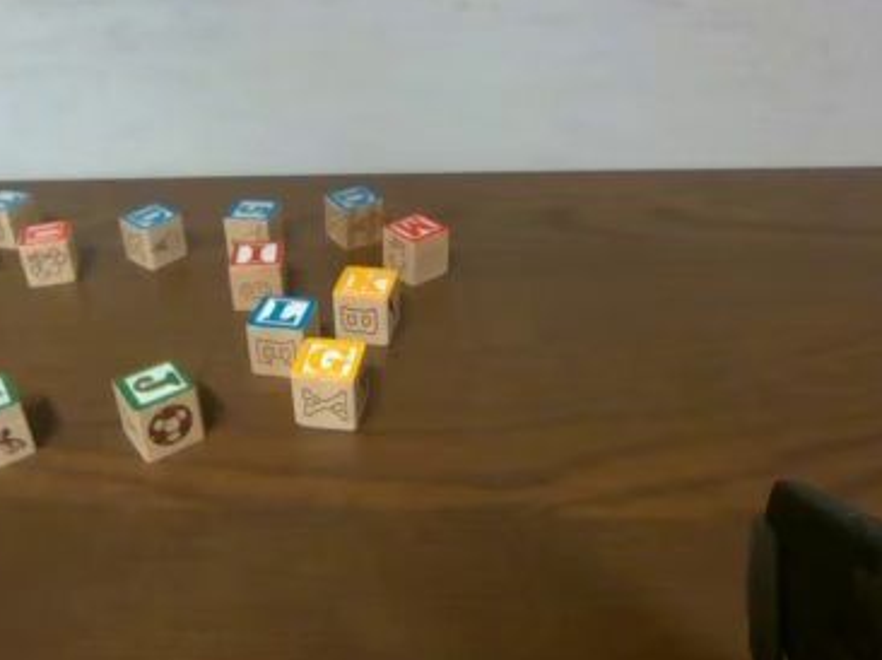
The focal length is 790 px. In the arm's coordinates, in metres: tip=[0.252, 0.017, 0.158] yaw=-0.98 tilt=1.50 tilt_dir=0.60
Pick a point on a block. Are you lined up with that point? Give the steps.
Block: pixel (157, 391)
Going straight down, the gripper lands: below the image
Error right in the image ≈ -0.090 m
Error up in the image ≈ 0.217 m
Image right, in the arm's axes = (cos(yaw), sin(yaw)) = (cos(-0.98), sin(-0.98)) = (0.557, -0.830)
Image up, in the arm's axes = (-sin(yaw), cos(yaw)) = (0.830, 0.557)
Move = error right * image right + error up * image up = -0.090 * (0.557, -0.830) + 0.217 * (0.830, 0.557) = (0.130, 0.196) m
New position = tip + move = (0.252, 0.017) + (0.130, 0.196) = (0.382, 0.213) m
Distance to move = sqrt(0.130^2 + 0.196^2) = 0.235 m
Lined up (within 0.02 m)? 0.235 >= 0.02, so no
